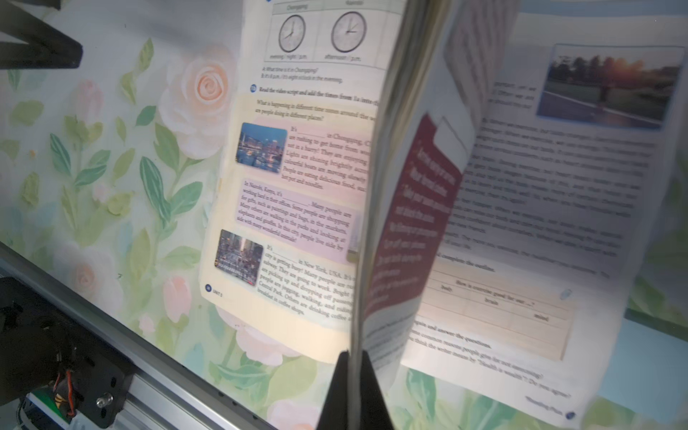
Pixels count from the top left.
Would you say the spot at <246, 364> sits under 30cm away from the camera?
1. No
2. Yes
2
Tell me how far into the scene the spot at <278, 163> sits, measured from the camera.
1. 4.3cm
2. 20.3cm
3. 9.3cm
2
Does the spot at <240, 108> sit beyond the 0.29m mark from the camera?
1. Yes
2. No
2
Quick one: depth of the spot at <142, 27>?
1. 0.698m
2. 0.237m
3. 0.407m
2
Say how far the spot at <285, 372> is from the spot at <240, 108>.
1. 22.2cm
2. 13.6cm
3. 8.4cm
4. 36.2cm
1
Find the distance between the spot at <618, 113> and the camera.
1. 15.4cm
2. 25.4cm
1
